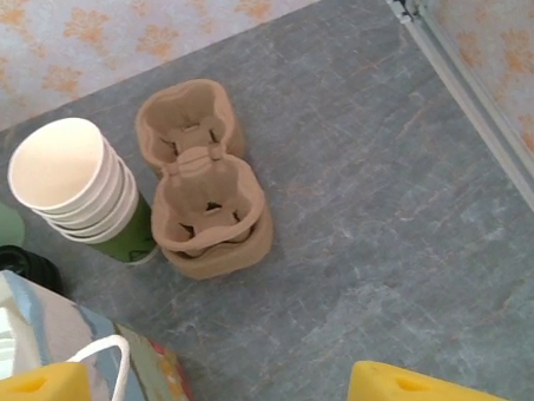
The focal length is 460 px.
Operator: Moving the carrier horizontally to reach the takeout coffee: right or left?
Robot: left
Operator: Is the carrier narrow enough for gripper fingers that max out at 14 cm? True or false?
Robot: true
